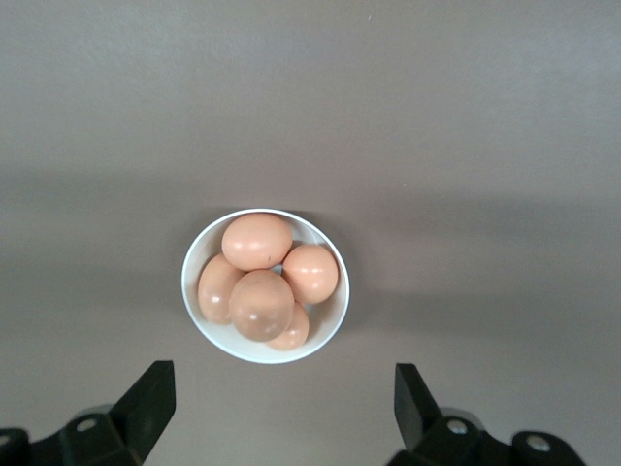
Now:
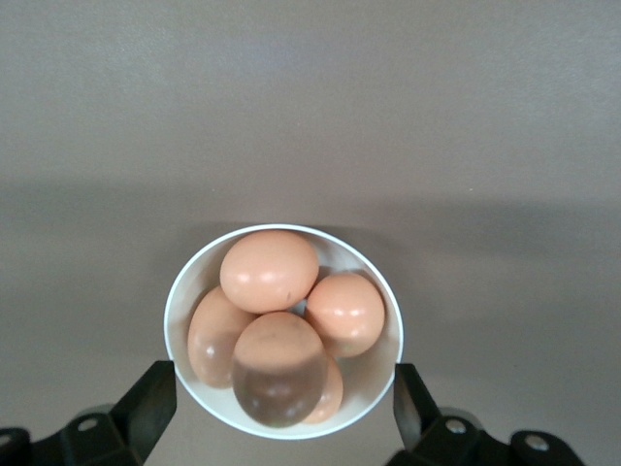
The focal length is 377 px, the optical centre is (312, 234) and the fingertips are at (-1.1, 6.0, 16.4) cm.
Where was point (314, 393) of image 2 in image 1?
[284, 321]
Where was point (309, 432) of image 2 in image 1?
[282, 357]
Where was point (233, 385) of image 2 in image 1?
[231, 321]
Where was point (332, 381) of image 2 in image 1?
[300, 320]
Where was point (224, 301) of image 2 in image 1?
[224, 262]
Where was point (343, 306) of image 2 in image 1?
[307, 266]
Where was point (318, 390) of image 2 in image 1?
[287, 320]
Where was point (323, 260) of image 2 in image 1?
[297, 236]
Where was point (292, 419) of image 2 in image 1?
[269, 335]
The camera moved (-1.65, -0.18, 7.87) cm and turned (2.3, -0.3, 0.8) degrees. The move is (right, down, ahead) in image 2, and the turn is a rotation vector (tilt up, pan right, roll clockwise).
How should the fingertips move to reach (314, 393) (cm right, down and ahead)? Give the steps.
Match in image 1: (284, 321)
Lens distortion: small
Without the rotation = (284, 321) rotated by (-2.3, 0.3, -0.8) degrees = (287, 337)
Parallax in y = 337 − 393 = -56 px
Pixels from centre = 337 − 234 = 103 px
Depth = (focal length × move down − pixels from centre × move ahead) ÷ parallax = (377 × (-0.18) − 103 × 7.87) ÷ (-56) = (-67.86 − 810.61) ÷ (-56) = -878.47 ÷ (-56) = 15.7 cm
Right of the camera = (x − centre x) × depth ÷ focal length = (314 − 312) × 15.7 ÷ 377 = 0.1 cm
Down from the camera = (y − centre y) × depth ÷ focal length = (393 − 234) × 15.7 ÷ 377 = 6.6 cm
Offset = (right, down, depth) − fingertips = (0.1, 6.6, 15.7) − (-1.1, 6.0, 16.4) = (1.2, 0.6, -0.7) cm
If I closed now, would that point be between the fingertips? yes
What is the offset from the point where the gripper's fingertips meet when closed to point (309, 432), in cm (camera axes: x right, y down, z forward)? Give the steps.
Match in image 1: (282, 357)
Lens distortion: small
Without the rotation = (282, 357) rotated by (-2.3, 0.3, -0.8) degrees = (285, 374)
Parallax in y = 374 − 432 = -58 px
Pixels from centre = 374 − 234 = 140 px
Depth = (focal length × move down − pixels from centre × move ahead) ÷ parallax = (377 × (-0.18) − 140 × 7.87) ÷ (-58) = (-67.86 − 1101.8) ÷ (-58) = -1169.66 ÷ (-58) = 20.2 cm
Right of the camera = (x − centre x) × depth ÷ focal length = (309 − 312) × 20.2 ÷ 377 = -0.2 cm
Down from the camera = (y − centre y) × depth ÷ focal length = (432 − 234) × 20.2 ÷ 377 = 10.6 cm
Offset = (right, down, depth) − fingertips = (-0.2, 10.6, 20.2) − (-1.1, 6.0, 16.4) = (0.9, 4.6, 3.8) cm
If I closed now, would that point be between the fingertips? no
